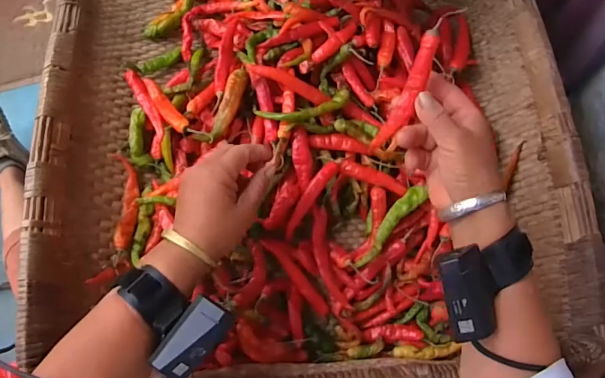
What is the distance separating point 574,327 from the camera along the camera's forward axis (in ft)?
1.280

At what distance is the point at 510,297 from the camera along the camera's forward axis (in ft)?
1.068

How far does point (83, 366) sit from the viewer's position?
295 mm

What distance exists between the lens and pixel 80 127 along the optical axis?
1.505 feet

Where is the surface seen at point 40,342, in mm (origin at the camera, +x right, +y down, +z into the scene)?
(-222, 145, 346)

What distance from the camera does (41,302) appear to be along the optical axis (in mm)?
362

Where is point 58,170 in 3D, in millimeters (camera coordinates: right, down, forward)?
(-242, -15, 416)

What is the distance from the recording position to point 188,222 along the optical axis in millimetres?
372

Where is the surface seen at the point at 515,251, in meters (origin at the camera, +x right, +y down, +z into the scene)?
(0.167, 0.051, 0.330)

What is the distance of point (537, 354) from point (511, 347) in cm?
2.7

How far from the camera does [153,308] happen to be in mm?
338

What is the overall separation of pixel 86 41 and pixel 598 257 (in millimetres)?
626

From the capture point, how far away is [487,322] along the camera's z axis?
1.042 feet

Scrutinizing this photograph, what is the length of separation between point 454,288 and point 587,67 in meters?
0.585

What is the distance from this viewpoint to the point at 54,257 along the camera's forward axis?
1.287 feet
